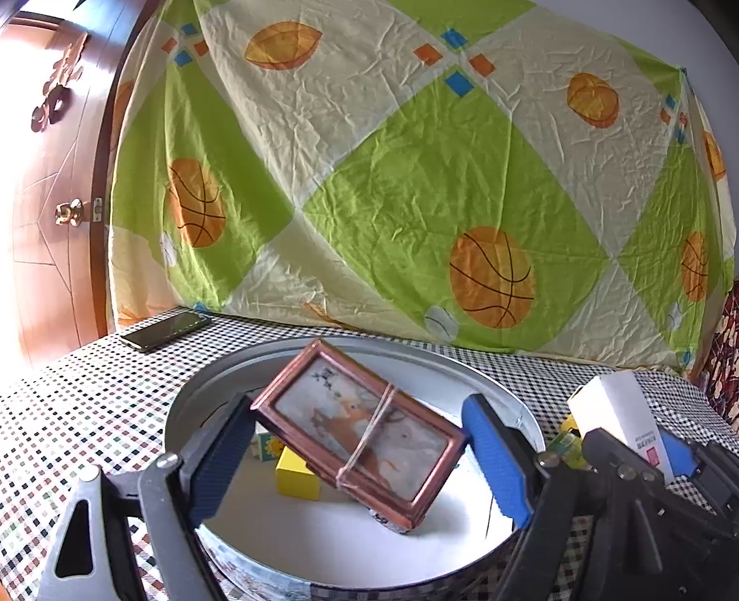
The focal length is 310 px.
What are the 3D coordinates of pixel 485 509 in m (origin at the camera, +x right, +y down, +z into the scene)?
(0.088, 0.152, 0.174)

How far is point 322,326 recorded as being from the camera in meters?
0.522

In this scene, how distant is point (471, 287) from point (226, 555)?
453 mm

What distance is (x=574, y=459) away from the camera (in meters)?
0.202

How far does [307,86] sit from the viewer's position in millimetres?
398

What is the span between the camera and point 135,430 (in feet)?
0.655

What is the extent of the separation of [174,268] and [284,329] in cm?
25.1

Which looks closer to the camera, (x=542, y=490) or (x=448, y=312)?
(x=542, y=490)

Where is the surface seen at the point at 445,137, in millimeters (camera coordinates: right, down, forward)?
(116, -248, 405)

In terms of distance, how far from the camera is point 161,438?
0.201 meters

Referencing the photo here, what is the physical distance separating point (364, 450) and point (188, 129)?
1.925 ft

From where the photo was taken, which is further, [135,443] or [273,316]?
[273,316]

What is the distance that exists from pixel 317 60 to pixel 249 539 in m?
0.602

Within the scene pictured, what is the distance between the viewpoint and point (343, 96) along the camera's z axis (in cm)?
39.9

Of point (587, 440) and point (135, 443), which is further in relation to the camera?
point (135, 443)

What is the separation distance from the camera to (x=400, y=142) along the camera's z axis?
1.344 ft

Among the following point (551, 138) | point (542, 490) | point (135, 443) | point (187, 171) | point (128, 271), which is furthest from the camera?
point (128, 271)

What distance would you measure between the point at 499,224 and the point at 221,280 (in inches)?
18.31

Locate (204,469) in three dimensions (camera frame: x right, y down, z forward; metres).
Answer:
(-0.045, 0.046, 0.065)

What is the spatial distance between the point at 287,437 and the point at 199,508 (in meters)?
0.042

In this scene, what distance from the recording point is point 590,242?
1.373ft

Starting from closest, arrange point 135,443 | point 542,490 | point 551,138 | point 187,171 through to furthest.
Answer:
point 542,490 → point 135,443 → point 551,138 → point 187,171

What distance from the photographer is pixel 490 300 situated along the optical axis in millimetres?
462
